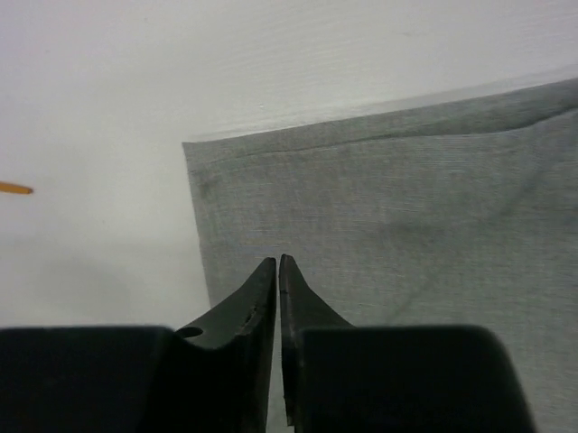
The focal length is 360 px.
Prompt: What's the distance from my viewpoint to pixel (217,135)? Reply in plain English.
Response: Roughly 0.245 metres.

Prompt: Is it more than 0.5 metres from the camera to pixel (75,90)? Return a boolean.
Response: False

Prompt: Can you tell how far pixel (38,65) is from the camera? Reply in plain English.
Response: Close to 0.301 metres.

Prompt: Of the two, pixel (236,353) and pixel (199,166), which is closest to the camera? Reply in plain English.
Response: Pixel (236,353).

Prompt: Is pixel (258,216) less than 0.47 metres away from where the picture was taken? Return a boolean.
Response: True

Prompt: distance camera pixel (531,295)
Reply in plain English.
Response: Roughly 0.188 metres from the viewpoint.

